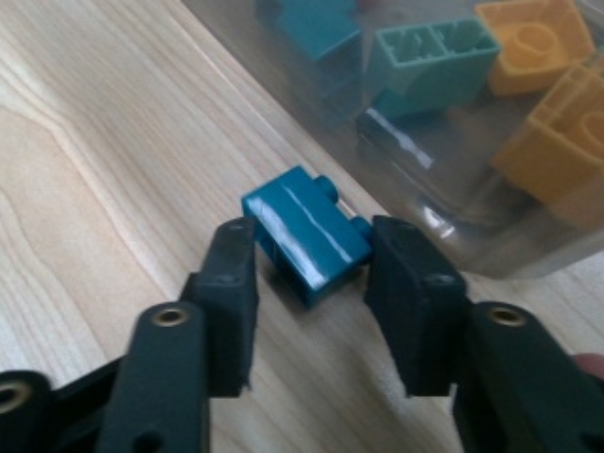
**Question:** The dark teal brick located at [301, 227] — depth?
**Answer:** 0.092 meters.

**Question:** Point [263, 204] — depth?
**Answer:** 0.094 meters.

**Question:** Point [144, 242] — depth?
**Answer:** 0.116 meters.

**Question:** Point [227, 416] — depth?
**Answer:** 0.096 meters.

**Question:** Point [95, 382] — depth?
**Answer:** 0.063 meters.

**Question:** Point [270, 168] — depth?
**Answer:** 0.129 meters.

